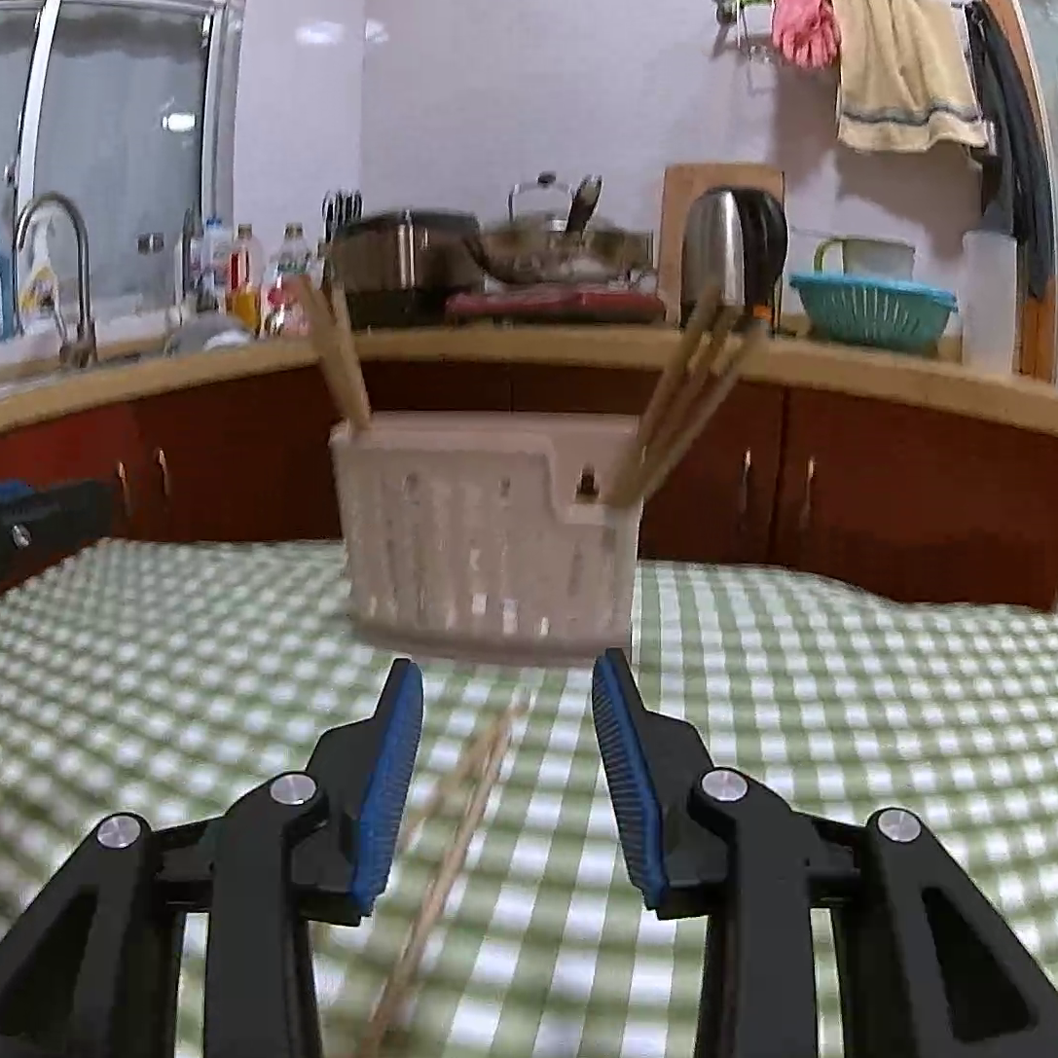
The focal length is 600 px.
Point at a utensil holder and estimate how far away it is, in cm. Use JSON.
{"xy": [482, 543], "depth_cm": 34.5}
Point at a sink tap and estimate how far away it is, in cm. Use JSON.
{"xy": [76, 350], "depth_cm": 91.9}
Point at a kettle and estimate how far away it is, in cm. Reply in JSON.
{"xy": [736, 227], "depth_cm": 73.7}
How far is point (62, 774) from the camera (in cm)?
24.8
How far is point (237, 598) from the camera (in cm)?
46.5
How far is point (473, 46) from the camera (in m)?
1.201
